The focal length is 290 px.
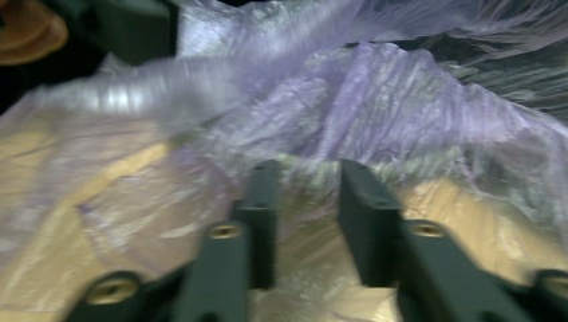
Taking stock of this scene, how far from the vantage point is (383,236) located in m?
0.070

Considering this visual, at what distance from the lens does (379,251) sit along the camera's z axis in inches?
2.78
